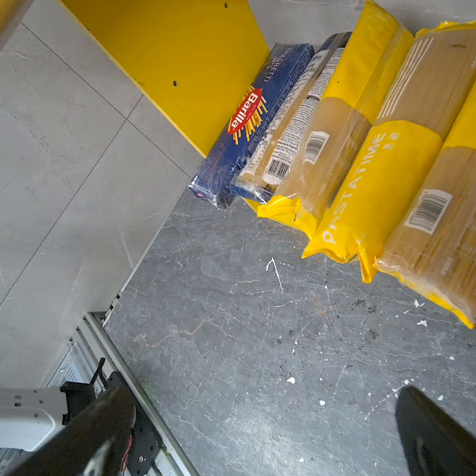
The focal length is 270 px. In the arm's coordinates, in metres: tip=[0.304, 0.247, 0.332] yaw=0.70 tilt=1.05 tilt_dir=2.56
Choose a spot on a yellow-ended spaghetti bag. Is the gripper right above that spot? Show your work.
Yellow-ended spaghetti bag: at (445, 59)
Where the gripper would land: (376, 402)
Error right in the picture: about 0.151 m
Error up in the picture: about 0.296 m
Picture right, in the arm's axes = (cos(yaw), sin(yaw)) = (cos(0.70), sin(0.70)) = (0.765, 0.644)
Picture up, in the arm's axes = (-sin(yaw), cos(yaw)) = (-0.644, 0.765)
Move = error right * picture right + error up * picture up = 0.151 * (0.765, 0.644) + 0.296 * (-0.644, 0.765) = (-0.075, 0.324) m
New position = tip + move = (0.304, 0.247) + (-0.075, 0.324) = (0.229, 0.571) m
Distance to move = sqrt((-0.075)^2 + 0.324^2) = 0.333 m
Lined up (within 0.02 m)? 0.333 >= 0.02, so no
